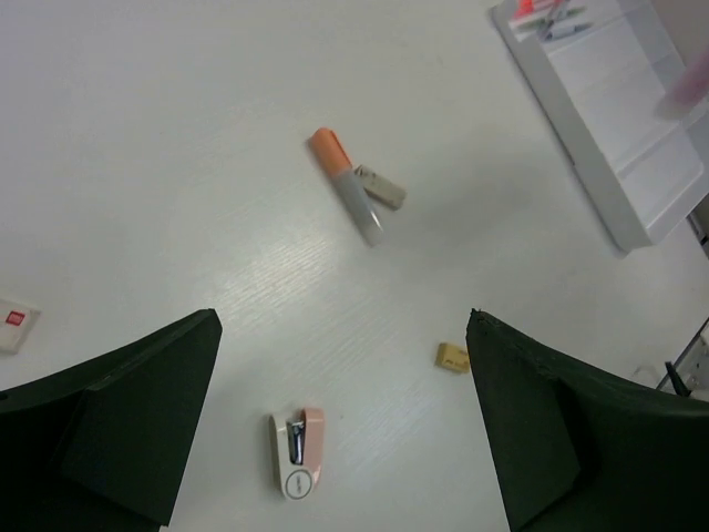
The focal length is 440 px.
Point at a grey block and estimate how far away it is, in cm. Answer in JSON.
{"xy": [382, 187], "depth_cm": 41.7}
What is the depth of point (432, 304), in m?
0.429
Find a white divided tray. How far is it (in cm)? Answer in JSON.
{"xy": [654, 211], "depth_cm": 59.2}
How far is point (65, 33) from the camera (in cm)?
33.6
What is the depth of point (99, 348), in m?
0.310
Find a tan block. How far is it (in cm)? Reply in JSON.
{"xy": [451, 356], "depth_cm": 41.6}
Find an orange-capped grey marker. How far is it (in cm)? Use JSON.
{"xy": [346, 184], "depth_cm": 39.7}
